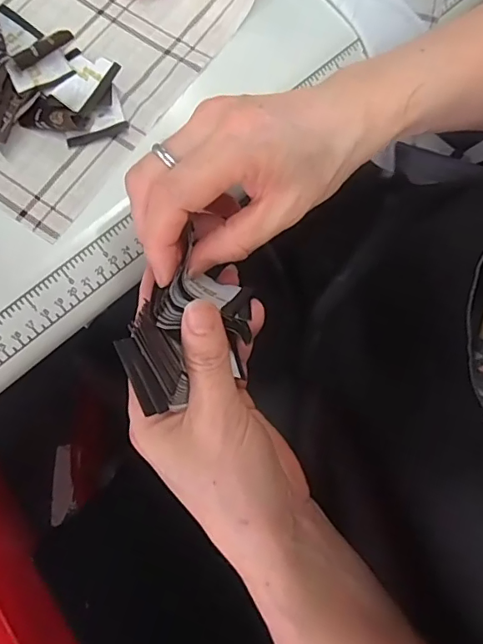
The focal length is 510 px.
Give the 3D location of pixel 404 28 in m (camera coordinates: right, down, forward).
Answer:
(0.113, -0.211, 0.354)

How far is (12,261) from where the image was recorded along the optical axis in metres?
0.275

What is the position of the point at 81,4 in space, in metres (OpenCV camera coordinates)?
(-0.110, -0.219, 0.316)

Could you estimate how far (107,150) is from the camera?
296 mm

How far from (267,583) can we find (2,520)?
660mm

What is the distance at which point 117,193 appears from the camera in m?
0.292

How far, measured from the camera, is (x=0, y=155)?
0.936ft

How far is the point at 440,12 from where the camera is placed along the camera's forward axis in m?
0.365

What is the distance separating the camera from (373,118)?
9.30 inches

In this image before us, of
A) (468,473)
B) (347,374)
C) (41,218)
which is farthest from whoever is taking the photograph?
(347,374)

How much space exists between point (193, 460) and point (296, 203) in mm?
123

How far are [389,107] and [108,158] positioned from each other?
16.2 centimetres

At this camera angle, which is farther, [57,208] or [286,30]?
[286,30]

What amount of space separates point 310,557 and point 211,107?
199 millimetres

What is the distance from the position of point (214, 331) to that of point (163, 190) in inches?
2.55

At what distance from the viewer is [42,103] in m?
0.286

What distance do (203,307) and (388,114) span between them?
4.97 inches

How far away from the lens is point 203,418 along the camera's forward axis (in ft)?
0.739

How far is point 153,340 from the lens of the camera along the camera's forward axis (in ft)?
0.746

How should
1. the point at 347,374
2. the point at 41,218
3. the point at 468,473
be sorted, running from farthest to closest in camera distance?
1. the point at 347,374
2. the point at 41,218
3. the point at 468,473

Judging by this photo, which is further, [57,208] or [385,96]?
[57,208]

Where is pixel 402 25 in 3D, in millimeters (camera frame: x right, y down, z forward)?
(112, -213, 352)
